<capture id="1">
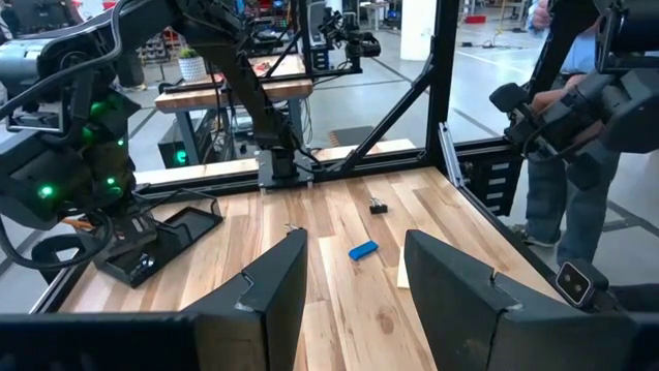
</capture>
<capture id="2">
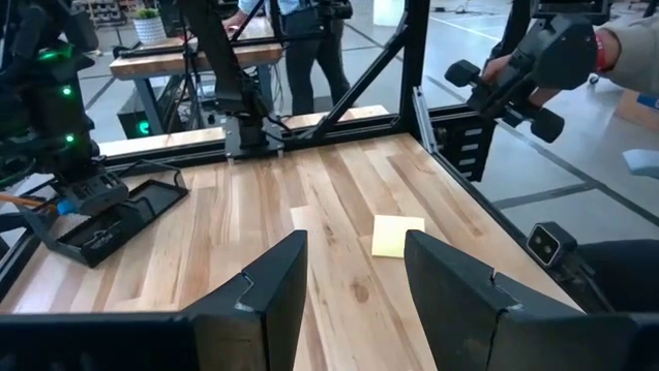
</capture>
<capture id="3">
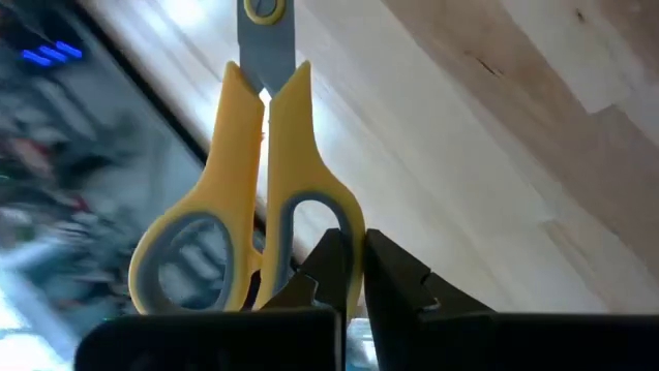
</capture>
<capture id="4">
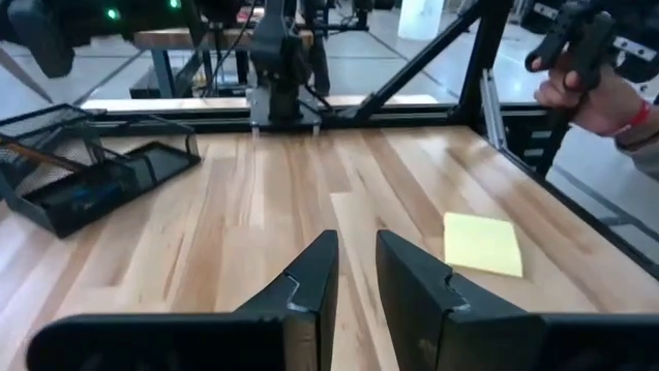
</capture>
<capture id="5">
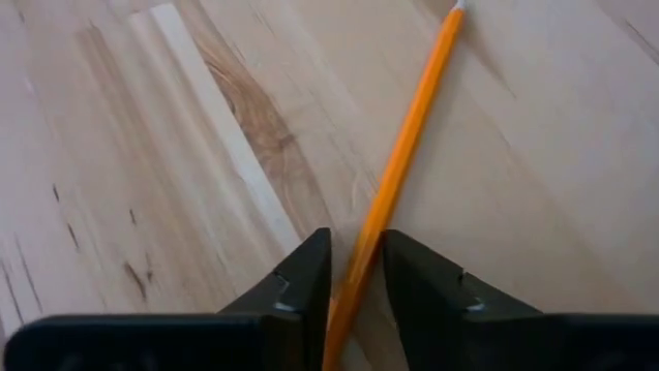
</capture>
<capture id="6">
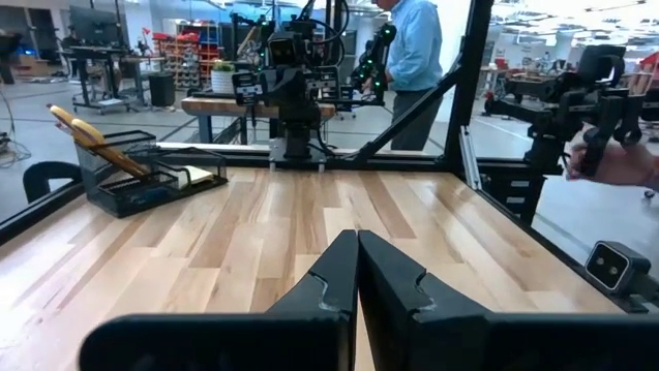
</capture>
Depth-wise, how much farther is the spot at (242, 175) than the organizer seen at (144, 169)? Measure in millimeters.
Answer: Around 130 mm deeper.
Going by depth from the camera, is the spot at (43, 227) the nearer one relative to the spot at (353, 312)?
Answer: no
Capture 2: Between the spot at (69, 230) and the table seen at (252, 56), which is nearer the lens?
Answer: Should be the spot at (69, 230).
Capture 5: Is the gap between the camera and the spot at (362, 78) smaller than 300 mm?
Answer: yes
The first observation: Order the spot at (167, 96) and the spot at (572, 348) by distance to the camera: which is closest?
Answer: It looks like the spot at (572, 348) is nearer.
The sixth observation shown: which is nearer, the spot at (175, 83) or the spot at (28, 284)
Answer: The spot at (28, 284) is closer to the camera.
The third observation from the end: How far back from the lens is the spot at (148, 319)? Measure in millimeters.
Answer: 34 mm or so.
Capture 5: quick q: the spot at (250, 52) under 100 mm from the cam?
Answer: no
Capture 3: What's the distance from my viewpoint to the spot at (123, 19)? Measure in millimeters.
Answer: Maybe 399 mm.
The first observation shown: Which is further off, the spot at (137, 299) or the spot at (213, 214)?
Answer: The spot at (213, 214) is farther.
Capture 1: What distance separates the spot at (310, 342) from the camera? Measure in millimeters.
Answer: Looks like 430 mm.
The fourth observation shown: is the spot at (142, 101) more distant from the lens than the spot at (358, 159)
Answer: yes
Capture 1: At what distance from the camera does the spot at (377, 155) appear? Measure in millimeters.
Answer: 849 mm, roughly.
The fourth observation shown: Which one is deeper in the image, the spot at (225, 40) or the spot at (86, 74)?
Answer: The spot at (86, 74), by depth.
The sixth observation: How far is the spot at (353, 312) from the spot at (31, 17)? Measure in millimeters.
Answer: Just about 6546 mm.
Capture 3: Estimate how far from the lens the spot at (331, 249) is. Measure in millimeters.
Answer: The depth is 87 mm.
